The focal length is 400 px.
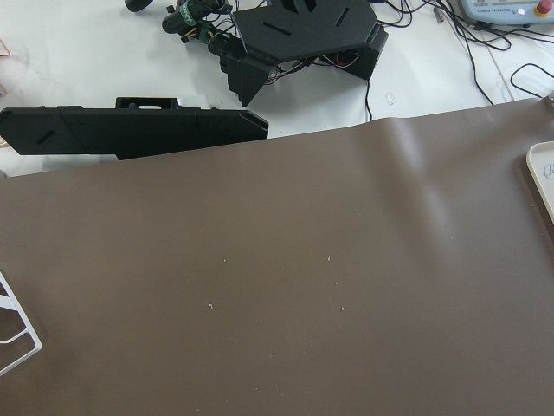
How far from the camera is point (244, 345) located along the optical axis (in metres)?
0.519

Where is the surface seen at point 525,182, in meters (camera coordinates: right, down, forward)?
(0.400, -0.045, 0.649)

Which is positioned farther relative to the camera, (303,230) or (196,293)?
(303,230)

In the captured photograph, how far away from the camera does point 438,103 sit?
32.29 inches

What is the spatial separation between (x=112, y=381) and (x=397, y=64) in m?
0.772

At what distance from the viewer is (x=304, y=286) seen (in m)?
0.554

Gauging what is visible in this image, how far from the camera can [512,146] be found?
671mm

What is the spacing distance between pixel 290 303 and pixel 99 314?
9.72 inches

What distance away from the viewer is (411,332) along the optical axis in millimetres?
548

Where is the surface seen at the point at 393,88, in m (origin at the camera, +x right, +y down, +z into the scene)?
(0.236, -0.248, 0.821)

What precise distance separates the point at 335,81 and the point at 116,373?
0.640 meters

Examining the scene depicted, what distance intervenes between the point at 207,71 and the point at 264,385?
576 mm

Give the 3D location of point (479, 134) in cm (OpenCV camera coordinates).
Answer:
(33.7, -12.6, 67.2)

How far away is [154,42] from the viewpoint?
0.795 m

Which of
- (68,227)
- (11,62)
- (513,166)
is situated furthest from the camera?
(11,62)

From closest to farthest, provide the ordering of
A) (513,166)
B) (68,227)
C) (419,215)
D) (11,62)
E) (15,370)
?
1. (15,370)
2. (68,227)
3. (419,215)
4. (513,166)
5. (11,62)

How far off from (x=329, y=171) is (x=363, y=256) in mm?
140

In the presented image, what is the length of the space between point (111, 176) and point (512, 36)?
2.974ft

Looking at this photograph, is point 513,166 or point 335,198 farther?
point 513,166

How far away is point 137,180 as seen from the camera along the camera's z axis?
581mm

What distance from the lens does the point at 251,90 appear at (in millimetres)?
706

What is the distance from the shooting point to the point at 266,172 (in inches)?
23.90

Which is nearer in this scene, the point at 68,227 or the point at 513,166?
the point at 68,227
